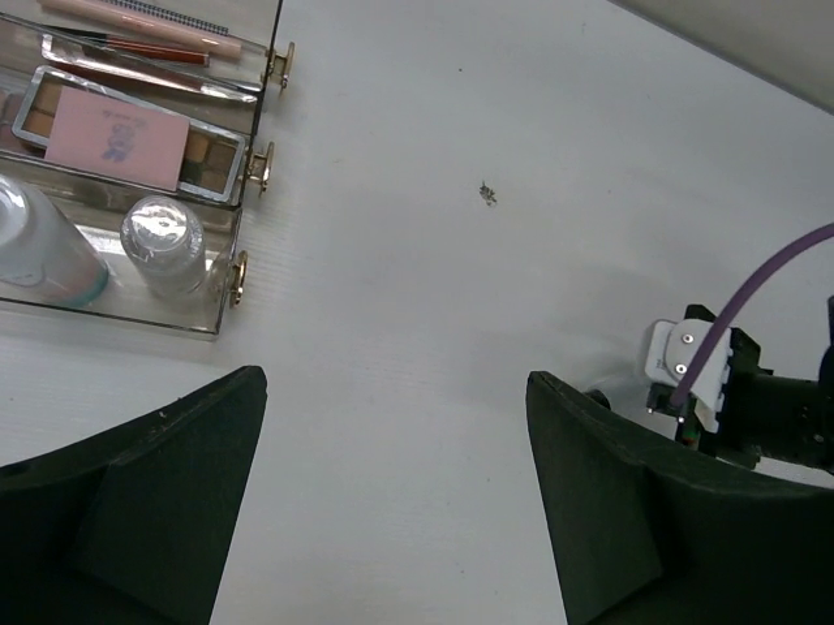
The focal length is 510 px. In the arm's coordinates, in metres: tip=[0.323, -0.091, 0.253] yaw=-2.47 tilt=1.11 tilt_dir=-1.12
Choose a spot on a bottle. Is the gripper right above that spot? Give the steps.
Bottle: at (163, 237)
Spot straight below the gripper: (277, 398)
Offset right in the image: about -0.074 m
Offset up in the image: about 0.073 m
Image right, in the arm's axes = (cos(yaw), sin(yaw)) = (cos(-2.47), sin(-2.47)) = (-0.783, -0.622)
Image up, in the arm's axes = (-sin(yaw), cos(yaw)) = (0.622, -0.783)
Move = offset right * image right + offset up * image up = -0.074 * (-0.783, -0.622) + 0.073 * (0.622, -0.783) = (0.103, -0.011) m
New position = tip + move = (0.323, -0.091) + (0.103, -0.011) = (0.426, -0.102) m
Distance to move = sqrt(0.103^2 + (-0.011)^2) = 0.104 m
Lined up (within 0.02 m)? 0.104 >= 0.02, so no
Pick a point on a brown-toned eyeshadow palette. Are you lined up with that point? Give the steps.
Brown-toned eyeshadow palette: at (213, 159)
Spot straight below the gripper: (277, 398)
Offset right in the image: about -0.055 m
Offset up in the image: about 0.160 m
Image right, in the arm's axes = (cos(yaw), sin(yaw)) = (cos(-2.47), sin(-2.47)) = (-0.783, -0.622)
Image up, in the arm's axes = (-sin(yaw), cos(yaw)) = (0.622, -0.783)
Move = offset right * image right + offset up * image up = -0.055 * (-0.783, -0.622) + 0.160 * (0.622, -0.783) = (0.143, -0.091) m
New position = tip + move = (0.323, -0.091) + (0.143, -0.091) = (0.466, -0.182) m
Distance to move = sqrt(0.143^2 + (-0.091)^2) = 0.169 m
Lined up (within 0.02 m)? 0.169 >= 0.02, so no
